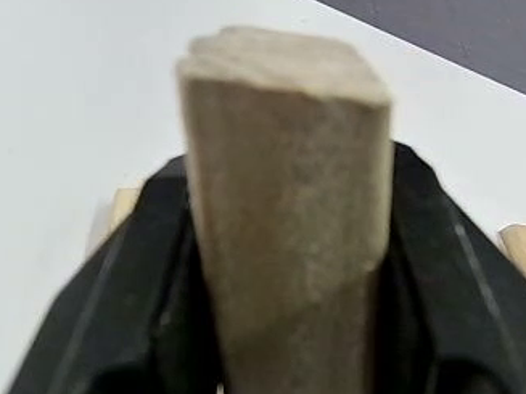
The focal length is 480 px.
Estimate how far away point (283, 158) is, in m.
0.056
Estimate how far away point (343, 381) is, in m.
0.067
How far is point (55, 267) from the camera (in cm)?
25.2
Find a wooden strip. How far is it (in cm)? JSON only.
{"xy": [283, 110], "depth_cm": 5.4}
